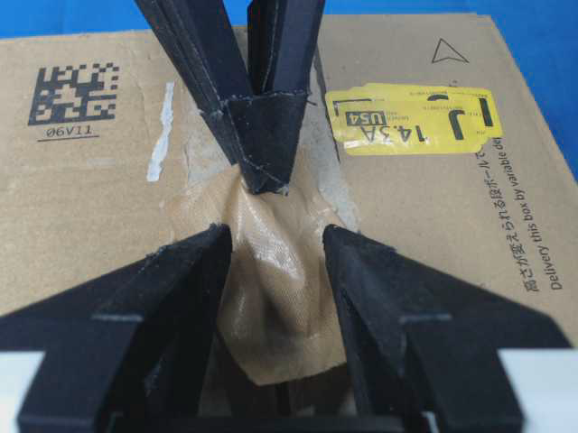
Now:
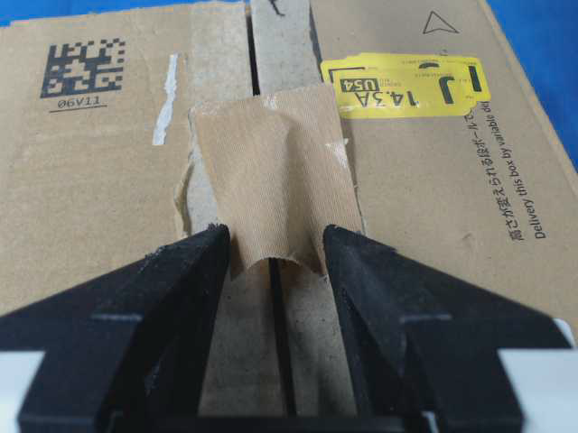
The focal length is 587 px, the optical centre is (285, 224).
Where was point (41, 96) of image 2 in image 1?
[29, 123]
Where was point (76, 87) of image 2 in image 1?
[66, 115]
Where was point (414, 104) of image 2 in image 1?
[423, 139]
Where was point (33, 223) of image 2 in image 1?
[18, 265]
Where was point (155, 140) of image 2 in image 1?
[150, 175]
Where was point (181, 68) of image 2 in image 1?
[178, 97]
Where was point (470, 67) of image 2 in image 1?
[481, 99]
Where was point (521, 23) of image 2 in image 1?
[525, 41]
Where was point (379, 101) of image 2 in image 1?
[386, 136]
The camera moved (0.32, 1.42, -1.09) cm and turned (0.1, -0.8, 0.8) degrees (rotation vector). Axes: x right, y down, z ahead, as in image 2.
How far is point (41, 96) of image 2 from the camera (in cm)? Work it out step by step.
In image 1: (29, 123)
Lens distortion: small
Corrected for the turn = (29, 123) rotated by (-0.1, 0.8, -0.8) degrees = (37, 128)
Disparity in y = 128 - 96 = 32 px
Pixels from centre = 128 - 224 = -96 px
Depth = (focal length × move down - pixels from centre × move ahead) / disparity = (587 × 1.42 - (-96) × (-1.09)) / 32 = (833.54 - 104.64) / 32 = 728.9 / 32 = 22.8 cm
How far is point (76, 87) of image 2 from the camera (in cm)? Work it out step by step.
In image 1: (66, 115)
Lens distortion: small
Corrected for the turn = (66, 115) rotated by (-0.1, 0.8, -0.8) degrees = (74, 120)
Disparity in y = 120 - 87 = 33 px
Pixels from centre = 120 - 224 = -104 px
Depth = (focal length × move down - pixels from centre × move ahead) / disparity = (587 × 1.42 - (-104) × (-1.09)) / 33 = (833.54 - 113.36) / 33 = 720.18 / 33 = 21.8 cm
